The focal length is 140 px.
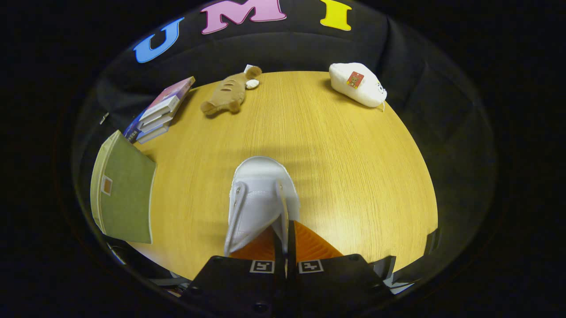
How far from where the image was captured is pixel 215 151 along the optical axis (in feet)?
0.98

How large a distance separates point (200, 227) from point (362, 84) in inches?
20.58

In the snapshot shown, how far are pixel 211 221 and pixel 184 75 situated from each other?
2.486ft

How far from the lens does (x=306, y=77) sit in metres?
0.45

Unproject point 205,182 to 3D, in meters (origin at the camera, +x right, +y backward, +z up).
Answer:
(-0.169, -0.264, -0.043)

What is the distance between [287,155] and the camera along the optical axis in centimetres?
28.7

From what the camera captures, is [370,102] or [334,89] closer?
[370,102]

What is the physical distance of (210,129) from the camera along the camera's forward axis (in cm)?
33.6

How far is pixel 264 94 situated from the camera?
399 mm

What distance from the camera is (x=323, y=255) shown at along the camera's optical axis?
7.5cm

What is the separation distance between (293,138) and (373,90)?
10.59 inches

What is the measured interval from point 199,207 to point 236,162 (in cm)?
13.2

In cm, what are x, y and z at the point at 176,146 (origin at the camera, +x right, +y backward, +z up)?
(-31.1, -31.8, 5.7)

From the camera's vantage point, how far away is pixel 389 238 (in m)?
0.19

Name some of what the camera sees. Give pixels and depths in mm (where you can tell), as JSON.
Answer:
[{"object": "white shoe", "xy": [261, 198]}, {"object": "table", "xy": [353, 176], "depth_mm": 259}, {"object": "olive storage box", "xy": [126, 190]}]

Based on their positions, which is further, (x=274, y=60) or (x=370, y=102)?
(x=274, y=60)

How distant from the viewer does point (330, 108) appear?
354 millimetres

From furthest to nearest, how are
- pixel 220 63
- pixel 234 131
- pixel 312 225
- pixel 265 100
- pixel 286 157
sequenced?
pixel 220 63 > pixel 265 100 > pixel 234 131 > pixel 286 157 > pixel 312 225
